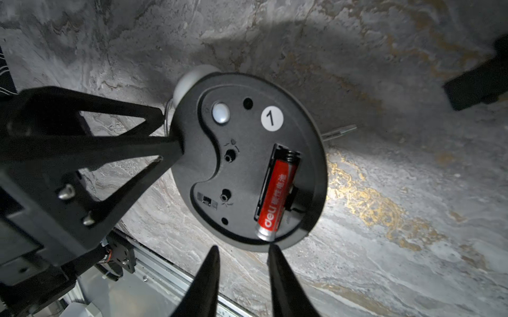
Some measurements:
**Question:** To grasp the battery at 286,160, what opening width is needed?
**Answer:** 1.4 cm.

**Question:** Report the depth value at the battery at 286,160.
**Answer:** 10.1 cm.

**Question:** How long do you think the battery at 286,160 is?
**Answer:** 5.6 cm.

